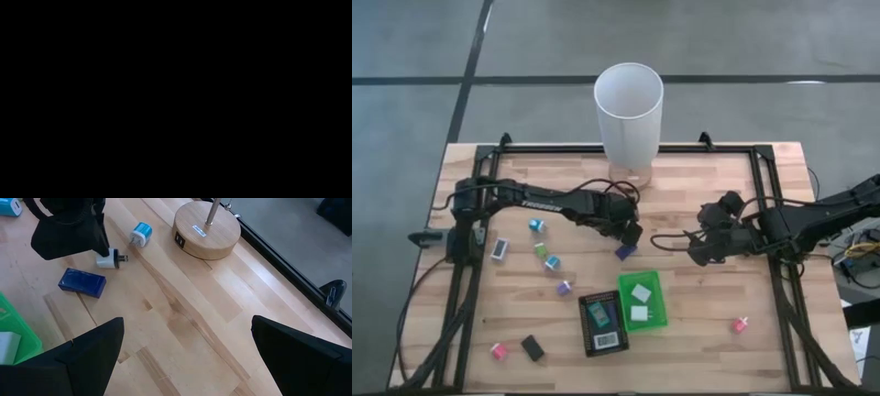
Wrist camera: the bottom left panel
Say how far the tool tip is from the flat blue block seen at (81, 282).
I estimate 23.4 cm.
